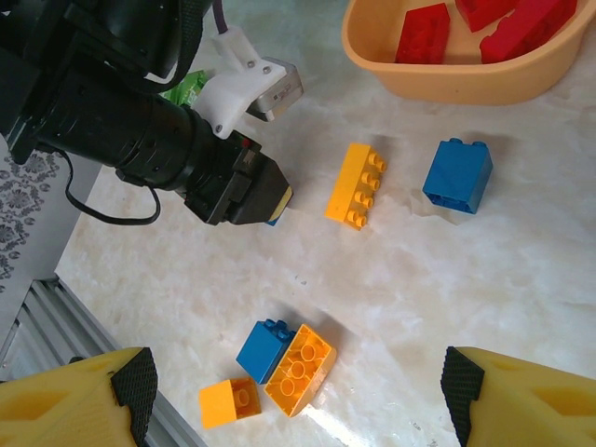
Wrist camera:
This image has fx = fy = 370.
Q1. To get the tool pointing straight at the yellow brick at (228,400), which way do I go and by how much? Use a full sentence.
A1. Move 57 mm to the left and 184 mm down to align with the yellow brick at (228,400).

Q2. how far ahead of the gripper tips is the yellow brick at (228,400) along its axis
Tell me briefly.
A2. Still 137 mm.

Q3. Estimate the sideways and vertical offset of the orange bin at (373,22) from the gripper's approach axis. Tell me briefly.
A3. It's 64 mm to the right and 95 mm up.

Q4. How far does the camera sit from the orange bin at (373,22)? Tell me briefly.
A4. It's about 306 mm away.

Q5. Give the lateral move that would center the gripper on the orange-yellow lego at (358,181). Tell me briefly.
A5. Roughly 47 mm to the right.

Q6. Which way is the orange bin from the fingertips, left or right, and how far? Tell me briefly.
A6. About 64 mm to the right.

